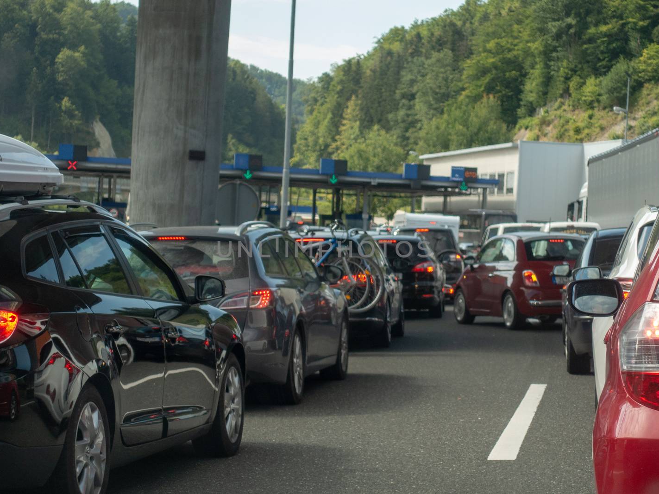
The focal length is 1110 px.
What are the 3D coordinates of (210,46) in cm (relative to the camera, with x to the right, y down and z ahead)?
(-194, -326, 1803)

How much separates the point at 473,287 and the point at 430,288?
1665mm

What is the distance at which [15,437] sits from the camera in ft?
14.3

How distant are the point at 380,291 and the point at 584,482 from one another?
8.70 meters

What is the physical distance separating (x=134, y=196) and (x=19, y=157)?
13.0m

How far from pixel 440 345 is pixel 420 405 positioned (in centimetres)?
611

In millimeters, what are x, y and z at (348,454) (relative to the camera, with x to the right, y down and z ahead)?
(120, 1312, 6997)

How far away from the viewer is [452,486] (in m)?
6.03

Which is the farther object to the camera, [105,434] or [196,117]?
[196,117]

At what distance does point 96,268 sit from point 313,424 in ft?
10.8

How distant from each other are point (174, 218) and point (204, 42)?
9.93 ft

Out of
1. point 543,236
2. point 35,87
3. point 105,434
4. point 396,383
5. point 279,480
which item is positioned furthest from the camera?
point 35,87

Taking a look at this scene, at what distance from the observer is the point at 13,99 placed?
46.7 metres

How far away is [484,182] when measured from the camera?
203ft

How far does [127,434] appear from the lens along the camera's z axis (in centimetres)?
535

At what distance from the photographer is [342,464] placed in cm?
666

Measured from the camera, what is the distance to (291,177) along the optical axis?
58.8 metres

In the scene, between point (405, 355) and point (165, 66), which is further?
point (165, 66)

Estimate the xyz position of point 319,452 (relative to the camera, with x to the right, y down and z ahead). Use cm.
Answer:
(-7, 131, 706)

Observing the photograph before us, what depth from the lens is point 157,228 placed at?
993 cm

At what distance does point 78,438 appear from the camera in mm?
4782

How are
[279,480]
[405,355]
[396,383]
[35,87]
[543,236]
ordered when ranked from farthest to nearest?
[35,87]
[543,236]
[405,355]
[396,383]
[279,480]
